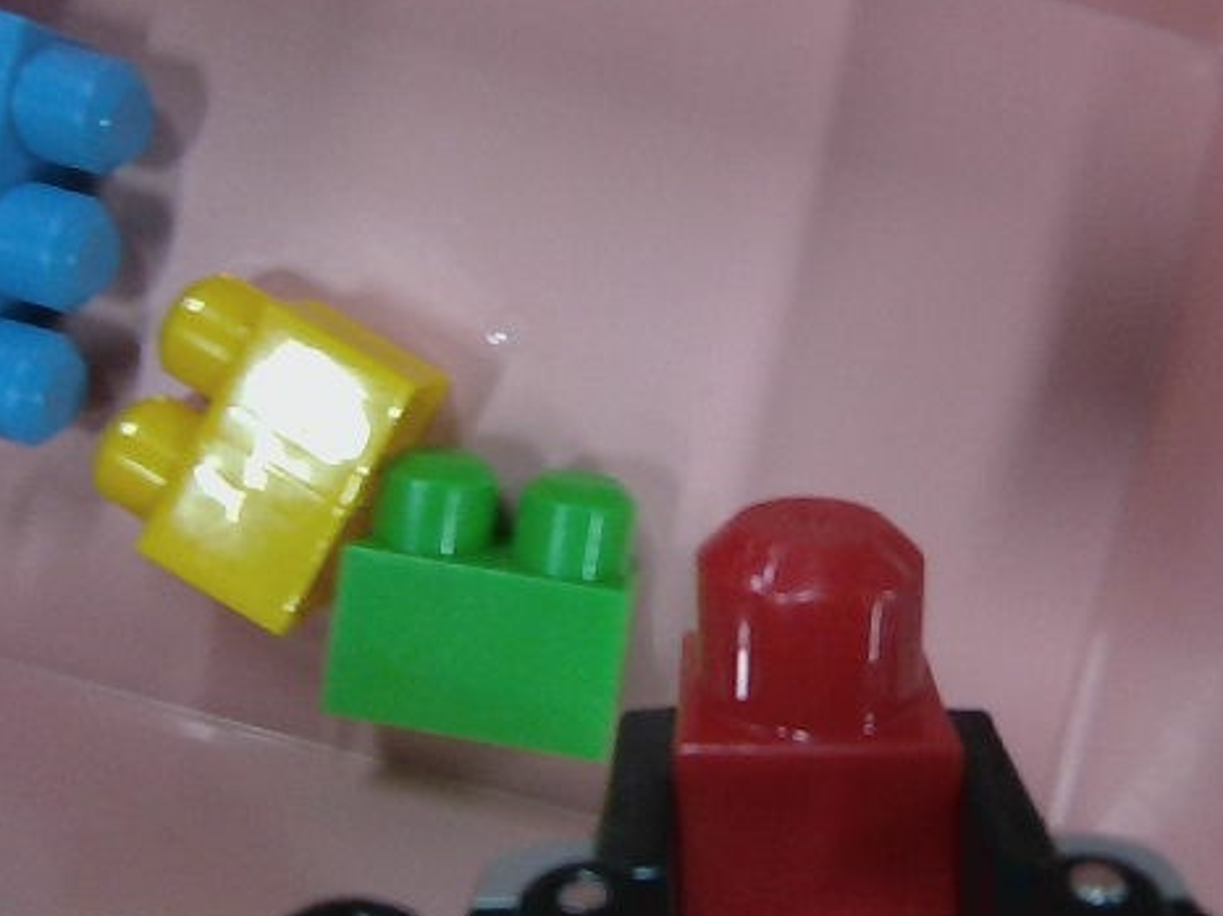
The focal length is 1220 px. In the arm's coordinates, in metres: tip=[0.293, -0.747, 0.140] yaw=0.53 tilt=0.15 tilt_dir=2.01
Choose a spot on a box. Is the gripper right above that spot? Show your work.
Box: at (961, 122)
Going straight down, the gripper lands at: (804, 786)
Offset right in the picture ~ 0.049 m
Offset up in the picture ~ 0.116 m
Picture right, in the arm's axes = (cos(yaw), sin(yaw)) = (cos(0.53), sin(0.53)) = (0.863, 0.506)
Picture up, in the arm's axes = (-sin(yaw), cos(yaw)) = (-0.506, 0.863)
Move = offset right * picture right + offset up * picture up = 0.049 * (0.863, 0.506) + 0.116 * (-0.506, 0.863) = (-0.016, 0.125) m
Goal = tip + move = (0.293, -0.747) + (-0.016, 0.125) = (0.277, -0.622) m
Distance to move = sqrt((-0.016)**2 + 0.125**2) = 0.126 m
Lined up (within 0.02 m)? 0.126 >= 0.02, so no
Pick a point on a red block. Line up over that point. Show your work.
Red block: at (817, 751)
Going straight down, the gripper lands at: (804, 786)
Offset right in the picture ~ 0.000 m
Offset up in the picture ~ 0.013 m
Picture right, in the arm's axes = (cos(yaw), sin(yaw)) = (cos(0.53), sin(0.53)) = (0.863, 0.506)
Picture up, in the arm's axes = (-sin(yaw), cos(yaw)) = (-0.506, 0.863)
Move = offset right * picture right + offset up * picture up = 0.000 * (0.863, 0.506) + 0.013 * (-0.506, 0.863) = (-0.007, 0.011) m
Goal = tip + move = (0.293, -0.747) + (-0.007, 0.011) = (0.286, -0.736) m
Distance to move = sqrt((-0.007)**2 + 0.011**2) = 0.013 m
Lined up before the move (within 0.02 m)? 0.013 < 0.02, so yes
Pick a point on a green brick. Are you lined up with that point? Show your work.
Green brick: at (478, 633)
Going straight down, the gripper lands at: (804, 786)
Offset right in the picture ~ -0.063 m
Offset up in the picture ~ 0.002 m
Picture right, in the arm's axes = (cos(yaw), sin(yaw)) = (cos(0.53), sin(0.53)) = (0.863, 0.506)
Picture up, in the arm's axes = (-sin(yaw), cos(yaw)) = (-0.506, 0.863)
Move = offset right * picture right + offset up * picture up = -0.063 * (0.863, 0.506) + 0.002 * (-0.506, 0.863) = (-0.055, -0.030) m
Goal = tip + move = (0.293, -0.747) + (-0.055, -0.030) = (0.238, -0.777) m
Distance to move = sqrt((-0.055)**2 + (-0.030)**2) = 0.063 m
Lined up (within 0.02 m)? 0.063 >= 0.02, so no
